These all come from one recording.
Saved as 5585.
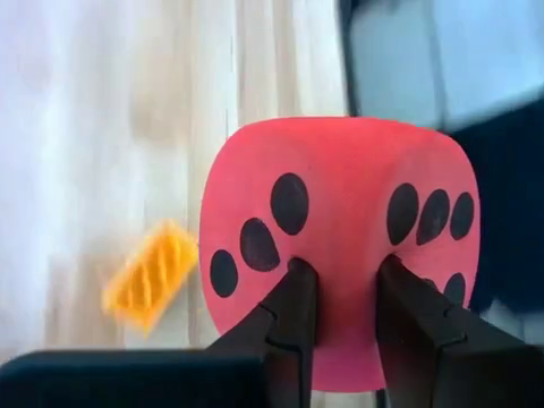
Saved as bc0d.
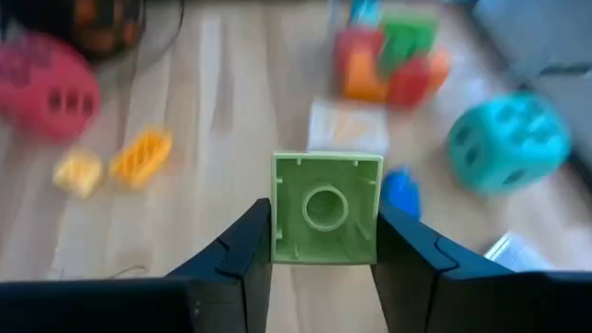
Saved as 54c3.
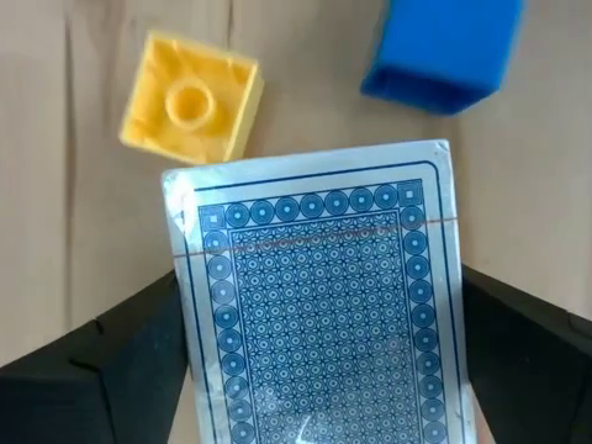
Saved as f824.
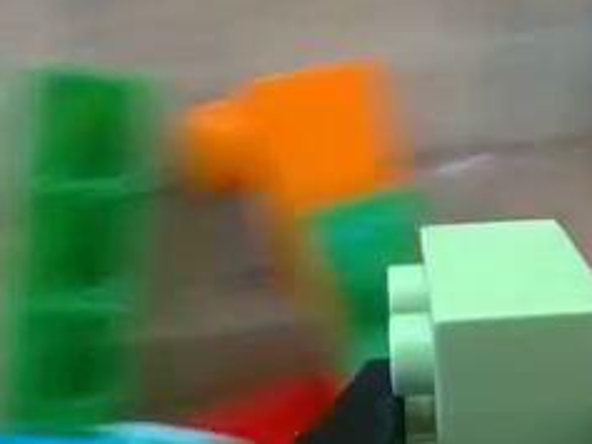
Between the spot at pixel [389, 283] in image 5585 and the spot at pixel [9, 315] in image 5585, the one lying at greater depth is the spot at pixel [9, 315] in image 5585.
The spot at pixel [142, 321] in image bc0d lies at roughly 3.5cm from the camera.
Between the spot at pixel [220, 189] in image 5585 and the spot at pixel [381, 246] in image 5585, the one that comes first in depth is the spot at pixel [381, 246] in image 5585.
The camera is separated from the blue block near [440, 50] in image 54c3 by 9.8cm.
